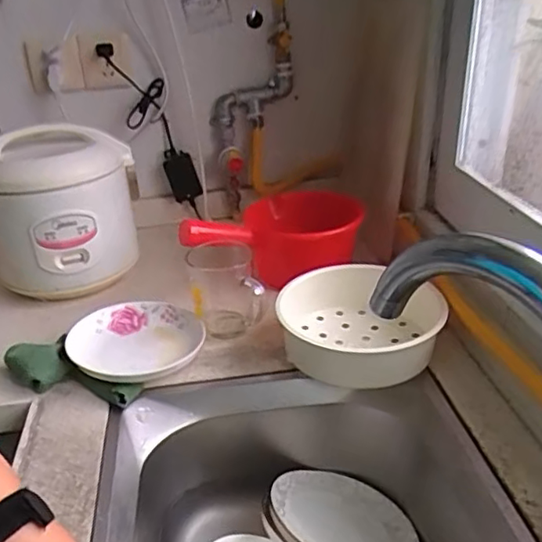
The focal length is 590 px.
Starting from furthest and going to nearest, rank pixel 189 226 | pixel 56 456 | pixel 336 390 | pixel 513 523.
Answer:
pixel 189 226, pixel 336 390, pixel 56 456, pixel 513 523

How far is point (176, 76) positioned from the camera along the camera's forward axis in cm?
101.7

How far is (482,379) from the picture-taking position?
0.669 m

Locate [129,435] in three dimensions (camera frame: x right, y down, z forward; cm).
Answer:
(-15.7, 18.3, 63.5)

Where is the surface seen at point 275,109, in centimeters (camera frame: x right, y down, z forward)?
(0.5, -28.2, 108.7)

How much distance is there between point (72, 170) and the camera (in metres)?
0.846

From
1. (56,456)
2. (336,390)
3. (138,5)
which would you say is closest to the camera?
(56,456)

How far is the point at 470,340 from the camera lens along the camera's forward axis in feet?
2.291

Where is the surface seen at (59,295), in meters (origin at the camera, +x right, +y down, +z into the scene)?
(-0.320, 0.038, 0.879)

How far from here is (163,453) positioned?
2.174 ft

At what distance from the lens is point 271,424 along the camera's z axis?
0.757 m

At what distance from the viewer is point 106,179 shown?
0.892 m

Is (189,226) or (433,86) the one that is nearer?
(189,226)

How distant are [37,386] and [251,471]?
0.284m

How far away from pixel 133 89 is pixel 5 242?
13.93 inches

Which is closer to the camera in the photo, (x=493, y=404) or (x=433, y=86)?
(x=493, y=404)

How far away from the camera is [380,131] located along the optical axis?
4.576 ft

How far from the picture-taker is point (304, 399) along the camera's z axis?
0.707 meters

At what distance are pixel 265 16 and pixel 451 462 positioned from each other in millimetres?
742

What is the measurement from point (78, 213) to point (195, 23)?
395 millimetres

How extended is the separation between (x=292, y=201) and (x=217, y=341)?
0.296 metres

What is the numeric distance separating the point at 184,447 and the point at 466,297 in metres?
0.382

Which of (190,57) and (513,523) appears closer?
(513,523)
